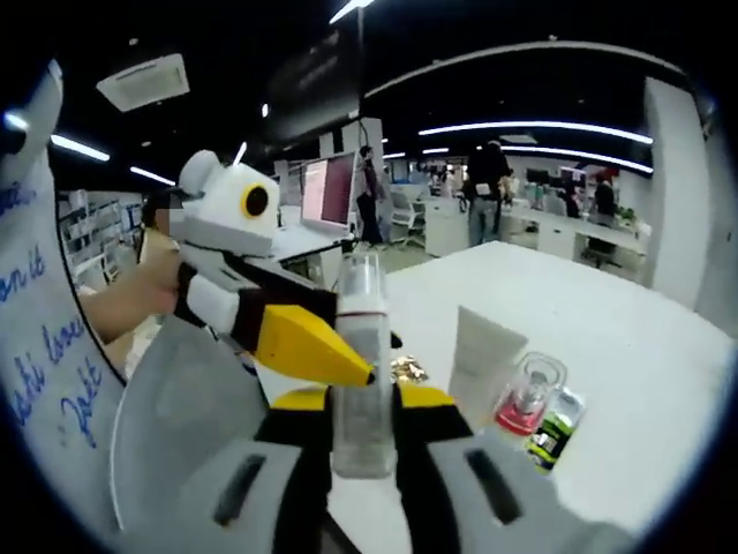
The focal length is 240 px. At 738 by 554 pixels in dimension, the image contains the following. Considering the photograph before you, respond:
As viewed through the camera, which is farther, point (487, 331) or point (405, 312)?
point (405, 312)

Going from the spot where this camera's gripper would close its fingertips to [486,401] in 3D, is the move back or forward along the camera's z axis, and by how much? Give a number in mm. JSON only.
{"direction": "forward", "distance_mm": 23}

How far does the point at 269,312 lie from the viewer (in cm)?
9.6

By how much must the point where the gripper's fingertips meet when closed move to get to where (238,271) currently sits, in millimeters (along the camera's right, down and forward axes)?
(-106, -58, 33)

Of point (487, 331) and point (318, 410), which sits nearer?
point (318, 410)

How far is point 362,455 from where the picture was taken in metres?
0.082

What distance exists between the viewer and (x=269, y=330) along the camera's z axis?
3.78 inches

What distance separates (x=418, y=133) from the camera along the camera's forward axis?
450.1 cm

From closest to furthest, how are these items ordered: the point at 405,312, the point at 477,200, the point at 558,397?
the point at 558,397, the point at 405,312, the point at 477,200

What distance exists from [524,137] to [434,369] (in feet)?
17.920

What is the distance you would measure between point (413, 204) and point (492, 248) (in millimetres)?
2479

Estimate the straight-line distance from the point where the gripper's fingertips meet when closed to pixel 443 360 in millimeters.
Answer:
281

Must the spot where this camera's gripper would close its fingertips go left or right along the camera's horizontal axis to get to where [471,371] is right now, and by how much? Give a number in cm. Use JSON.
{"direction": "right", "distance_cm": 6.7}

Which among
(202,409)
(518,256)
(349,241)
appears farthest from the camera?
(518,256)

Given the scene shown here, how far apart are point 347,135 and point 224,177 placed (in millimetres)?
4466

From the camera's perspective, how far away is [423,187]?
11.019 feet

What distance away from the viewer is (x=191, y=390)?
0.190 metres

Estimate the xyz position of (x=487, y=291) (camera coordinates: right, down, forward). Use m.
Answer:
(0.322, 0.042, 0.593)

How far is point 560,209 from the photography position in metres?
2.538

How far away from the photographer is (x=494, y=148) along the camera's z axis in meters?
1.860

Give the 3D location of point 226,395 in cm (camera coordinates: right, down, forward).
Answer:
(-17.6, 15.0, 24.0)

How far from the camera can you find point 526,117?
296.0cm

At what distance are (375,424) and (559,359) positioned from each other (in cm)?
42.0

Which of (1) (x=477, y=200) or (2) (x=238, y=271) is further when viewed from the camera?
(1) (x=477, y=200)

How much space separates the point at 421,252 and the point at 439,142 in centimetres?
286.5

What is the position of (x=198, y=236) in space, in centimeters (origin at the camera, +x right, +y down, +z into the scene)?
(-10.4, -2.5, 12.3)

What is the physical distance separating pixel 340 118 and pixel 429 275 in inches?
19.79
